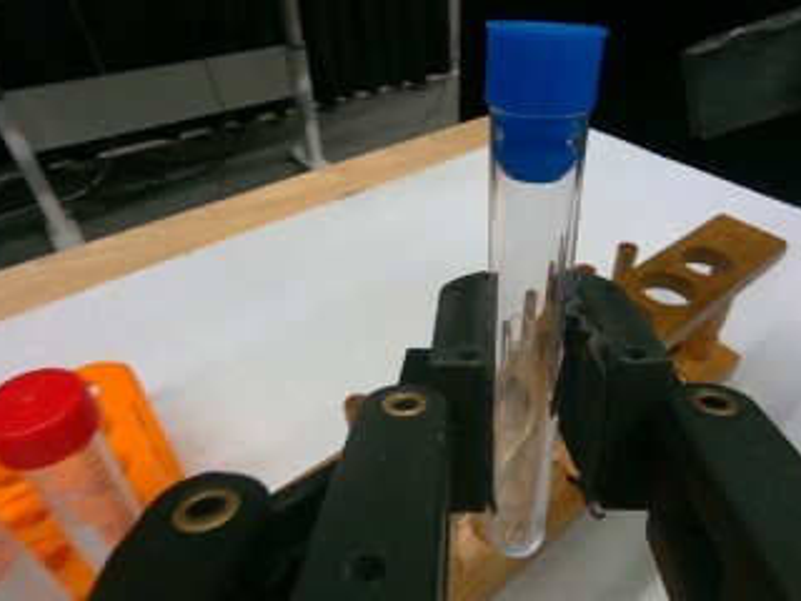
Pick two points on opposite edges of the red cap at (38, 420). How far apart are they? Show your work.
Physical size ≈ 2.1 cm
Endpoints: (15, 379), (60, 460)
Size in the image = sqrt((60 - 15)^2 + (460 - 379)^2) = 93 px
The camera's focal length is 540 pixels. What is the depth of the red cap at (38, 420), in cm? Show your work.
Distance from the camera = focal length * physical size / size in the image = 540 * 2.1 / 93 = 12.2 cm
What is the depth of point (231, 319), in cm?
32.4
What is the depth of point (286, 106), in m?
2.139
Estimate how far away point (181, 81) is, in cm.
146.7
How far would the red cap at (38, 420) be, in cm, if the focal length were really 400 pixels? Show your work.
Distance from the camera = focal length * physical size / size in the image = 400 * 2.1 / 93 = 9.0 cm
